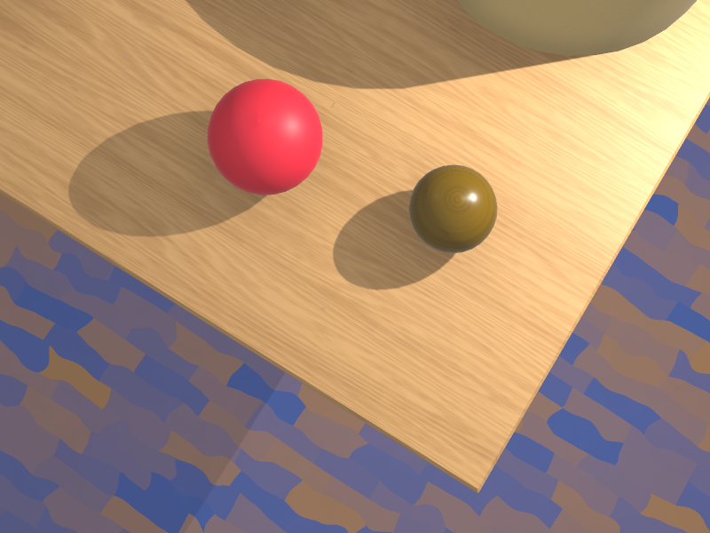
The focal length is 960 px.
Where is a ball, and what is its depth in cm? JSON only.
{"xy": [264, 137], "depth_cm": 52.4}
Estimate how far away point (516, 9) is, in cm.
55.9
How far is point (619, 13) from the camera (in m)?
0.536
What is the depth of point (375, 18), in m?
0.605
